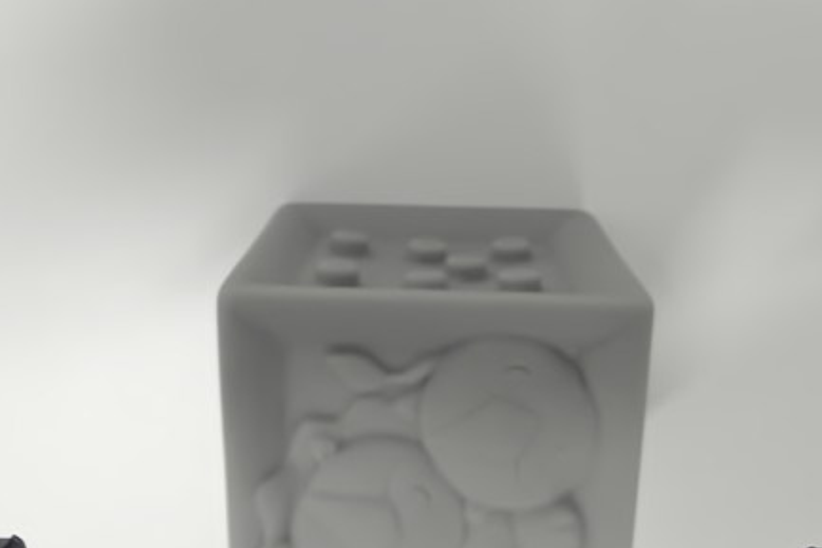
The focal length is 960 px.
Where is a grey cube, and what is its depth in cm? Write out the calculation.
Position in the image: (437, 366)
Endpoints: (225, 431), (641, 441)
Apparent size = √((641 − 225)² + (441 − 431)²) = 416 px
Physical size ≈ 5.4 cm
Distance = focal length × physical size ÷ apparent size = 960 × 5.4 ÷ 416 = 12.5 cm
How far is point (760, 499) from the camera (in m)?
0.184
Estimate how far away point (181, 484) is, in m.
0.185
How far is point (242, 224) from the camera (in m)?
0.169
